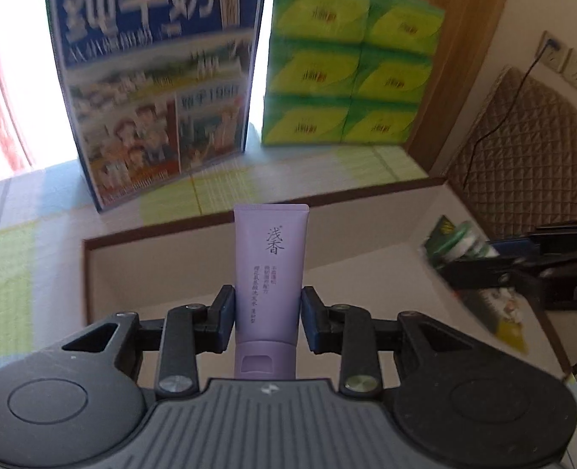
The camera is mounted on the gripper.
What depth would a depth sensor at the camera report for the tube at 270,268?
[1] 9.9in
[2] 5.1in
-> 2
I need to know if pixel 419,61 is closer than 9.8in to the camera.
[1] Yes
[2] No
-> 2
What is the depth value of pixel 224,388?
[1] 2.4in
[2] 0.7in
[3] 4.2in
[4] 1.3in
-> 1
From the camera, how far is pixel 18,135?
[1] 18.3in
[2] 5.1in
[3] 34.5in
[4] 9.7in
-> 3
distance from camera to pixel 348,244?
[1] 12.9in
[2] 24.2in
-> 1
i need the depth for pixel 289,386
[1] 2.4in
[2] 1.5in
-> 1
Estimate, in the real 3D scene, the distance from the tube at 270,268 to pixel 348,244.
[1] 14.2in
[2] 8.3in
-> 2
Nearer to camera: pixel 23,346, or pixel 119,223?
[1] pixel 23,346
[2] pixel 119,223
-> 1
